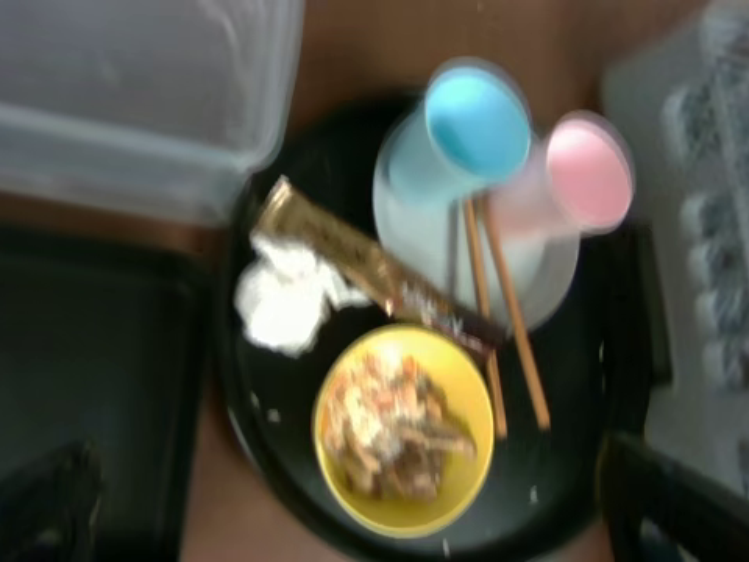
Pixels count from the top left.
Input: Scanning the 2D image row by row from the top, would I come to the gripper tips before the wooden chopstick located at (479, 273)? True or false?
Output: False
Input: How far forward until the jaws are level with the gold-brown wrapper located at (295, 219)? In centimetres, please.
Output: 25.9
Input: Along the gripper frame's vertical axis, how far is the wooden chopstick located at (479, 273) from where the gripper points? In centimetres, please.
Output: 9.8 down
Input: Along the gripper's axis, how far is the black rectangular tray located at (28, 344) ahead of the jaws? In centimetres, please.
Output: 17.3
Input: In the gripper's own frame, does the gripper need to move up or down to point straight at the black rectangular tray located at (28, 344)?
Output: down
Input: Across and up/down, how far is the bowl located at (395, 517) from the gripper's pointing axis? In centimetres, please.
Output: 2.6 to the right, 19.2 down
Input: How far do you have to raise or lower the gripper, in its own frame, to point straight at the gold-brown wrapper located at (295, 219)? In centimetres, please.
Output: 4.2 down
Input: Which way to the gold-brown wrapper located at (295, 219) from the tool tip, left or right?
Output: left
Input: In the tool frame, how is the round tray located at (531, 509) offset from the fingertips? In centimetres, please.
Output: 13.4 to the right, 24.9 down, 19.5 forward
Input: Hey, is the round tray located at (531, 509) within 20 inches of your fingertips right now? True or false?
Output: True
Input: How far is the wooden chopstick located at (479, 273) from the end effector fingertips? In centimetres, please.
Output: 32.4
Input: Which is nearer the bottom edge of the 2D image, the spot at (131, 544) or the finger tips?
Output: The spot at (131, 544)
